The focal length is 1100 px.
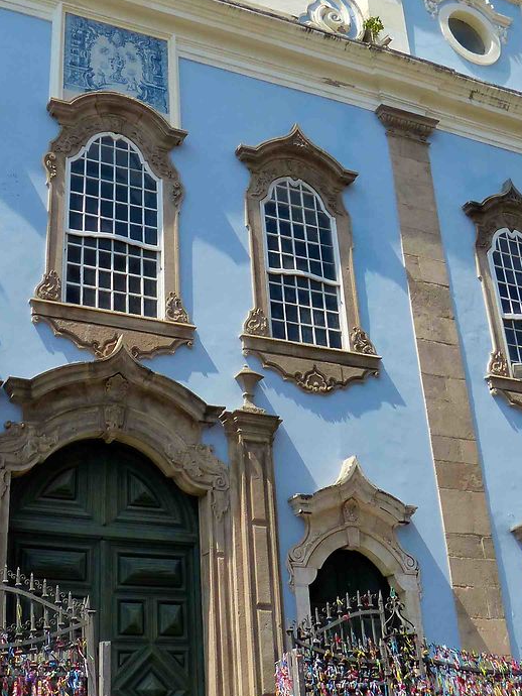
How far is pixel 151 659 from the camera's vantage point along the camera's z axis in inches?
372

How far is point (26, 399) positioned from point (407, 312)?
462 centimetres

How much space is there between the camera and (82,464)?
9.89 metres

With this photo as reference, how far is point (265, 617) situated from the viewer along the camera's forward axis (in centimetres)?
969

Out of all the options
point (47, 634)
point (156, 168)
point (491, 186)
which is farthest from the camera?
point (491, 186)

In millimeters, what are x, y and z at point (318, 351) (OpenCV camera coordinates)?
(589, 30, 11270)

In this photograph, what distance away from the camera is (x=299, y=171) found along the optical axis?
40.1 ft

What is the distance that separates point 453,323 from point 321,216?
1.92 meters

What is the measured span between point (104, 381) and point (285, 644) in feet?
9.10

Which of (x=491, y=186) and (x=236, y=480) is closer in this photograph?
(x=236, y=480)

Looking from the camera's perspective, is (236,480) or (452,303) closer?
(236,480)

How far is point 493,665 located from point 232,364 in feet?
12.6

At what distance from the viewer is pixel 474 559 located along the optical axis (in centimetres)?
1123

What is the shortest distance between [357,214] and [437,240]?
1.10 meters

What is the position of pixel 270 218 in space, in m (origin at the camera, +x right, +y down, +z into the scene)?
(0.10, -1.40, 11.81)

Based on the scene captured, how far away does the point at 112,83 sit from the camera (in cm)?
1145

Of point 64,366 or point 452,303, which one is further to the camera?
point 452,303

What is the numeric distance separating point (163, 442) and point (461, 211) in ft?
17.3

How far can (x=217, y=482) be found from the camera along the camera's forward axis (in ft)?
33.3

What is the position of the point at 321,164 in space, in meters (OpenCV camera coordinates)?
(0.69, -2.07, 12.34)

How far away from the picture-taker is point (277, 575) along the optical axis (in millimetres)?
9923

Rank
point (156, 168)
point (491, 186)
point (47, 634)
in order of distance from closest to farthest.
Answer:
1. point (47, 634)
2. point (156, 168)
3. point (491, 186)

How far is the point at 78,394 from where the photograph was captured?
9758 millimetres
